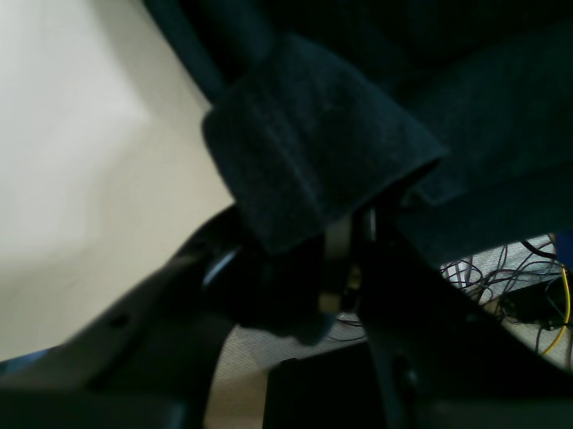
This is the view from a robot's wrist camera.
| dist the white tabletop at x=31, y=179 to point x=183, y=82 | 84 mm. |
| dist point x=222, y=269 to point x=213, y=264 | 3 mm. |
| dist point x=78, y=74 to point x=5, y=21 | 35 mm. |
